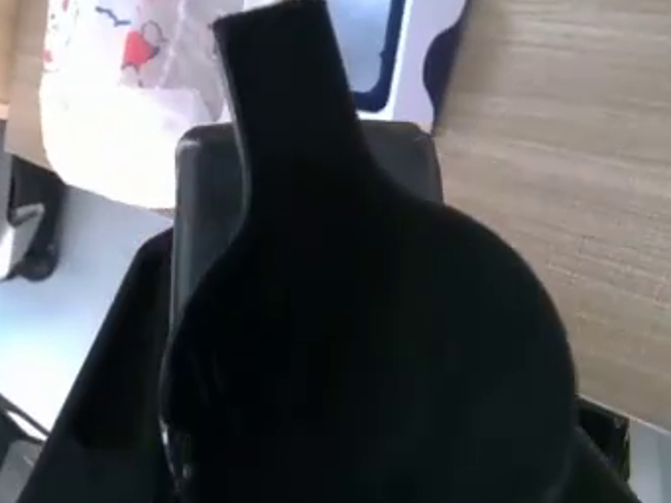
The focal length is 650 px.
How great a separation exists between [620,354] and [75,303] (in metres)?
1.956

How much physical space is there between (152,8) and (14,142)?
0.349 m

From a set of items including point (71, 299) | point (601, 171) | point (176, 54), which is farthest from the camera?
point (71, 299)

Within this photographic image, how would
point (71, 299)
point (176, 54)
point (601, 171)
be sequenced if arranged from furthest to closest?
1. point (71, 299)
2. point (176, 54)
3. point (601, 171)

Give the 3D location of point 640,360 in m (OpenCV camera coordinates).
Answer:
(0.165, 0.061, 0.382)

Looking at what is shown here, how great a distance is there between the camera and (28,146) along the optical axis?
81.7cm

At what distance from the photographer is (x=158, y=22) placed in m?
0.635

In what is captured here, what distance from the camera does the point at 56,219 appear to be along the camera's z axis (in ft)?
6.813

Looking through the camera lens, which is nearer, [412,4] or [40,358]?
[412,4]

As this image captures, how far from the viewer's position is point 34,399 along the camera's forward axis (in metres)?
2.217

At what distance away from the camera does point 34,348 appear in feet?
7.297

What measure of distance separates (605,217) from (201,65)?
37.6 cm

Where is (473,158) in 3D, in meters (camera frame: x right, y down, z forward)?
(0.087, -0.061, 0.442)

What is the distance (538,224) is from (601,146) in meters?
0.055

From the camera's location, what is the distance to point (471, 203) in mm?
442

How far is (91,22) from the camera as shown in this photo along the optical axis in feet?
1.746

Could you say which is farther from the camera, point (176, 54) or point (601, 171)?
point (176, 54)

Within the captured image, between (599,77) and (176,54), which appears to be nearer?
(599,77)

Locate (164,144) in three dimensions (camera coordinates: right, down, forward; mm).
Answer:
(-158, -99, 578)

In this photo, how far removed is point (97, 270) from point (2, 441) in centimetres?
154.3

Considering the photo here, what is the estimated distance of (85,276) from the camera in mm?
2016

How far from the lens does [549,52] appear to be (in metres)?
0.416

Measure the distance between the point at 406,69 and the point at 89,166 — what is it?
0.285 metres
